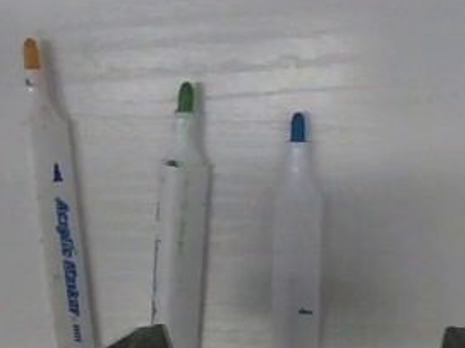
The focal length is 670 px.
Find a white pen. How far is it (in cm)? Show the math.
Position in the image: (297, 211)
Endpoints: (273, 313), (319, 314)
Apparent size = √((319 − 273)² + (314 − 313)²) = 46 px
Physical size ≈ 1.3 cm
Distance = focal length × physical size ÷ apparent size = 670 × 1.3 ÷ 46 = 18.9 cm
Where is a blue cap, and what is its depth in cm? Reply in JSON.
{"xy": [297, 136], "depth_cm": 17.0}
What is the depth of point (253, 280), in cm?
18.3
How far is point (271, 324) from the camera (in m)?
0.19
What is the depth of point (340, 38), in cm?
16.5
